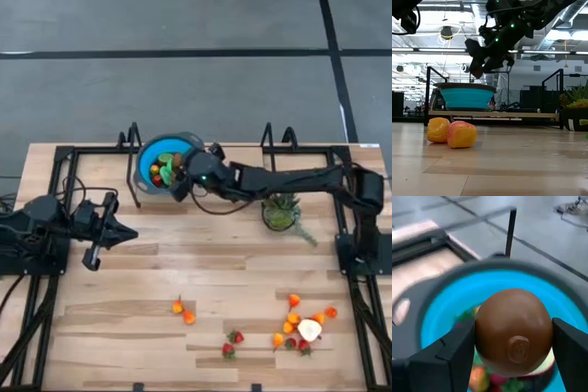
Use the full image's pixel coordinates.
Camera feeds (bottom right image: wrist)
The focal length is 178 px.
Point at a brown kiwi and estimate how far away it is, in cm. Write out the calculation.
Location: (512, 331)
Opposite edges: (513, 288), (513, 376)
Size in the image = 376 - 288 = 88 px
Physical size ~ 4.8 cm
Depth = focal length * physical size / size in the image = 178 * 4.8 / 88 = 9.7 cm
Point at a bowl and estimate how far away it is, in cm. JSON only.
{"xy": [431, 313], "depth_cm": 19.9}
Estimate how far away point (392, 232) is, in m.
0.507
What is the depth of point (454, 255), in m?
0.461
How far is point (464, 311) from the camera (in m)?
0.242
